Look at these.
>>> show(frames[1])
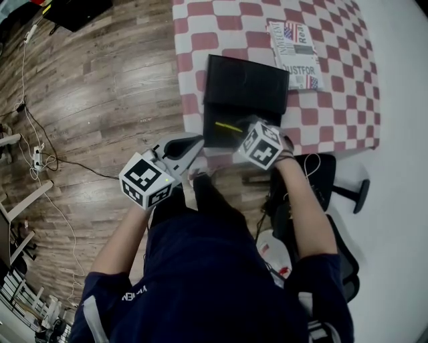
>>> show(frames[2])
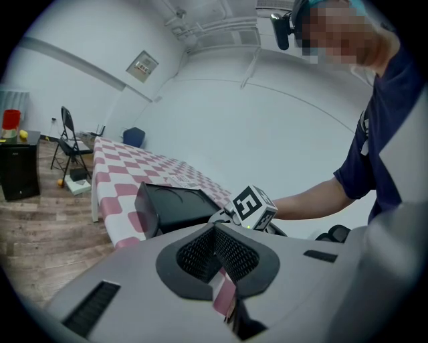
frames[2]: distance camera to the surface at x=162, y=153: 1.550 m
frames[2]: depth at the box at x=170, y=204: 0.240 m
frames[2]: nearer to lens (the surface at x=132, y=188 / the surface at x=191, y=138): the surface at x=132, y=188
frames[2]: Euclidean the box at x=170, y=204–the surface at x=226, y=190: 0.873 m
